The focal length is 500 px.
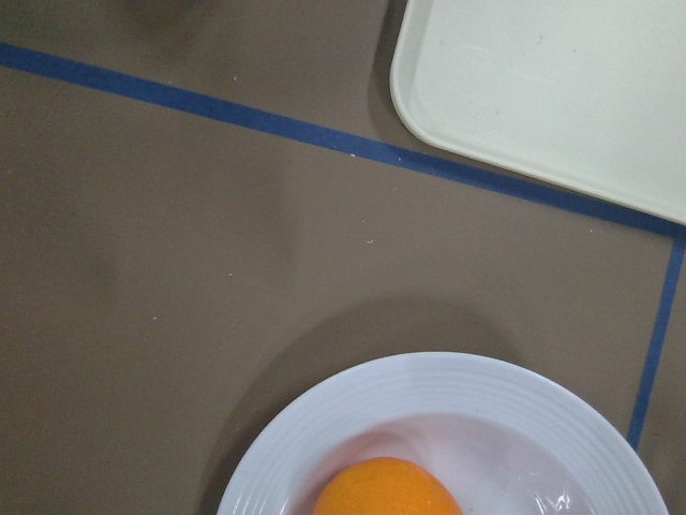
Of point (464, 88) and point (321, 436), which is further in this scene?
point (464, 88)

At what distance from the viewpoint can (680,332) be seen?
1.011 ft

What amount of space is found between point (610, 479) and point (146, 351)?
0.252 metres

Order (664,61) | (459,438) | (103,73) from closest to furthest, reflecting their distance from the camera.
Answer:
(103,73)
(459,438)
(664,61)

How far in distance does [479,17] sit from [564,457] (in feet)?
0.777

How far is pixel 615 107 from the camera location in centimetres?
28.1

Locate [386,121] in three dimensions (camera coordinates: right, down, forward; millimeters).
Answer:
(23, -72, 259)

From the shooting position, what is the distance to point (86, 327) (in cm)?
23.8

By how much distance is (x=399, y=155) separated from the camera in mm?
262

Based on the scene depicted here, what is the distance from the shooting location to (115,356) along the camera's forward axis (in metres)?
0.242

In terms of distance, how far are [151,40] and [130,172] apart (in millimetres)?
63

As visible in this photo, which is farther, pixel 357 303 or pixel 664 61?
pixel 664 61

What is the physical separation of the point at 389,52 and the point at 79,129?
6.11 inches

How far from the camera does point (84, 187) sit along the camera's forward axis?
23.3cm

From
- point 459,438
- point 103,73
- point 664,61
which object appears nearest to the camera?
point 103,73

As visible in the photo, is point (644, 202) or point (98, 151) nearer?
point (98, 151)

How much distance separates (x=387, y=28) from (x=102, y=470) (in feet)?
0.863

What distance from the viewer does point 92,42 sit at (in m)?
0.229

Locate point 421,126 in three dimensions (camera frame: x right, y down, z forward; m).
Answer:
(0.040, -0.068, 0.255)

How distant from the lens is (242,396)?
25.5 centimetres

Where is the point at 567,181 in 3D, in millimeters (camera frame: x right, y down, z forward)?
(122, -42, 271)

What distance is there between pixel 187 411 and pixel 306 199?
0.403ft

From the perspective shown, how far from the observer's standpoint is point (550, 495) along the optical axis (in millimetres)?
280
